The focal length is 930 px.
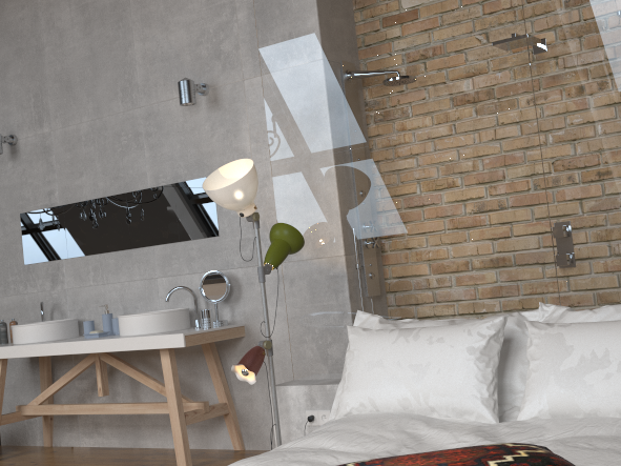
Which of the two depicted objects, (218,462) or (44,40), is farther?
(44,40)

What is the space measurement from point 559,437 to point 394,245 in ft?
4.85

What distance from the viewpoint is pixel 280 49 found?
4.72m

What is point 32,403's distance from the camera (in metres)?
6.35

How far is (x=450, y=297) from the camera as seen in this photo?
4.24 metres

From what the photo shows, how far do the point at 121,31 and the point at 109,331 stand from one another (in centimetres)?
200

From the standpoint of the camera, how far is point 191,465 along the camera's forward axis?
208 inches

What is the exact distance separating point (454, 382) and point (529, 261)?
0.76 meters

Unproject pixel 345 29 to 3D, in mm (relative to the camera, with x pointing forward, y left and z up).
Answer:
(4508, -168, 984)

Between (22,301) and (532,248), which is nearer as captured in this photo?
(532,248)

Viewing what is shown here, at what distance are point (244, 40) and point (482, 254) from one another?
227 cm

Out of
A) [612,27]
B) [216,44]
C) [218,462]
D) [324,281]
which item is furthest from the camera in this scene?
[216,44]

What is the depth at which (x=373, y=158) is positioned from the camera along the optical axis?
4437 mm

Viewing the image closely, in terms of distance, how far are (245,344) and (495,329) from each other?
236 centimetres

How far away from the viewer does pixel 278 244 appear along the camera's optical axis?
14.6ft

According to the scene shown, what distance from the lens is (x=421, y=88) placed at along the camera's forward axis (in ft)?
14.1

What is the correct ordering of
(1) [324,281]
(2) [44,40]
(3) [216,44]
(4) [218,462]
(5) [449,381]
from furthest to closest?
1. (2) [44,40]
2. (3) [216,44]
3. (4) [218,462]
4. (1) [324,281]
5. (5) [449,381]

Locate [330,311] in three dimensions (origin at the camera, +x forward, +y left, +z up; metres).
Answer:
(4.59, -0.10, -0.39)

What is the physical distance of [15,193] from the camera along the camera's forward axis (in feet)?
22.4

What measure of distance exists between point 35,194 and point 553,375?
447 cm

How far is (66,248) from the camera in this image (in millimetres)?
6519

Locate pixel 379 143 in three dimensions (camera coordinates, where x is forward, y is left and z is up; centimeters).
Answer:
(442, -33, 42)

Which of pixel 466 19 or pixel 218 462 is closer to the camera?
pixel 466 19
